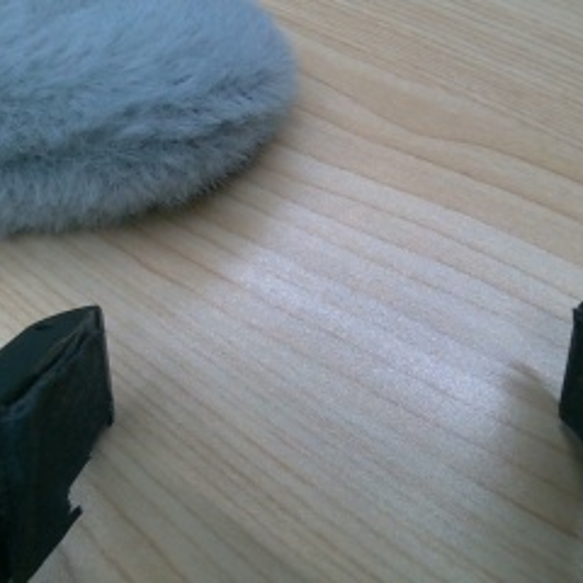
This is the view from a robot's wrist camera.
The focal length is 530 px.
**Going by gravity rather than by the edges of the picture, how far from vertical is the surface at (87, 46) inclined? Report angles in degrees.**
80°.

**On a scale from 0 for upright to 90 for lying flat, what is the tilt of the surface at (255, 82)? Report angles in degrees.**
35°.

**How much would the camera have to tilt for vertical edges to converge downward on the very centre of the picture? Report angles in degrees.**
27°.

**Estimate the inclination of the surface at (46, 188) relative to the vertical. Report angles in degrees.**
36°.

